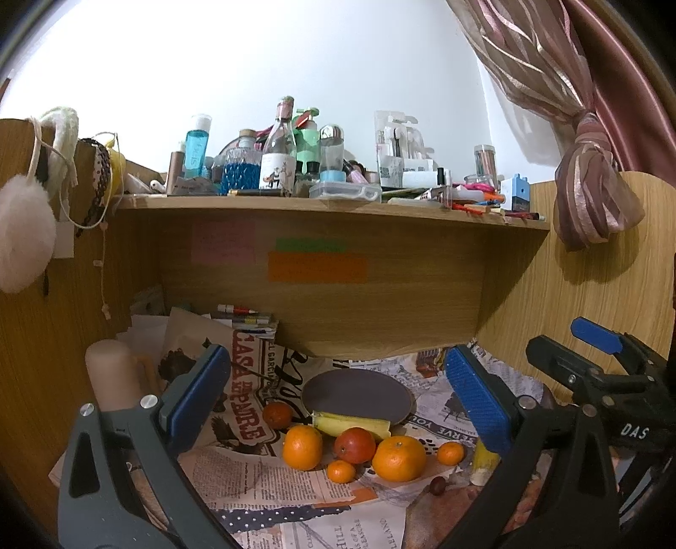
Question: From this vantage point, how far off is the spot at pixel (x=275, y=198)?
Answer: It's roughly 30.1 centimetres from the lens.

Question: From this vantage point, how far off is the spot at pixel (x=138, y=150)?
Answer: It's roughly 44.1 centimetres from the lens.

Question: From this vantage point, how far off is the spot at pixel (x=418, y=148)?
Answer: It's roughly 49.1 centimetres from the lens.

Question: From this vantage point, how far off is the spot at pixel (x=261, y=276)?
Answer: It's roughly 52.1 centimetres from the lens.

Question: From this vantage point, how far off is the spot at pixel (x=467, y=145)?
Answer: It's roughly 55.8 centimetres from the lens.

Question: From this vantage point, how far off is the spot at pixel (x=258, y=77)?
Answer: It's roughly 46.3 centimetres from the lens.

